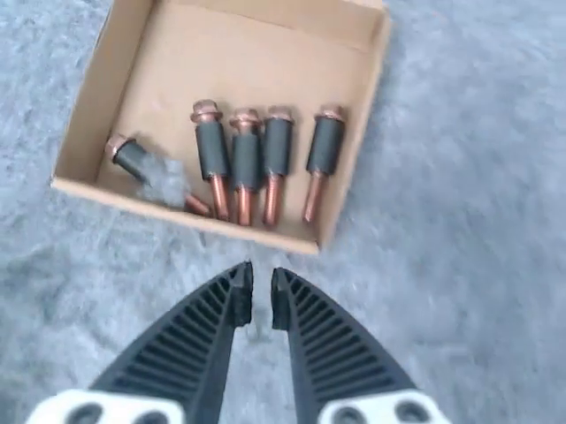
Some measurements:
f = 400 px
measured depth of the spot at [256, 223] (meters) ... 0.252
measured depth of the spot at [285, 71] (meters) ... 0.269
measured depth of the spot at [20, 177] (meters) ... 0.258
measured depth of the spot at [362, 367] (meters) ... 0.086
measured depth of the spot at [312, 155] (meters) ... 0.246
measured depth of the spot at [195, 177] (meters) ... 0.256
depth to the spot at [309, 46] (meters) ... 0.271
